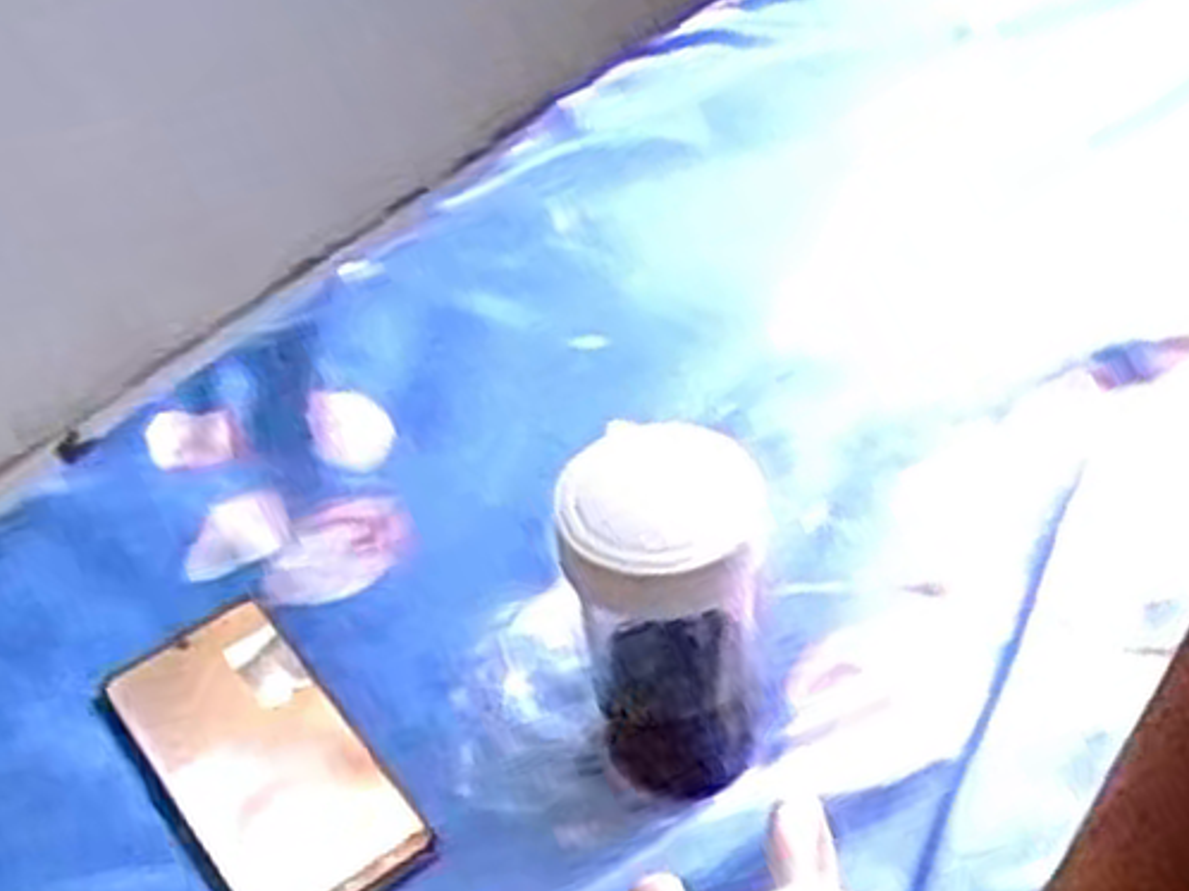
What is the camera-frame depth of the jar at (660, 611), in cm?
65.9
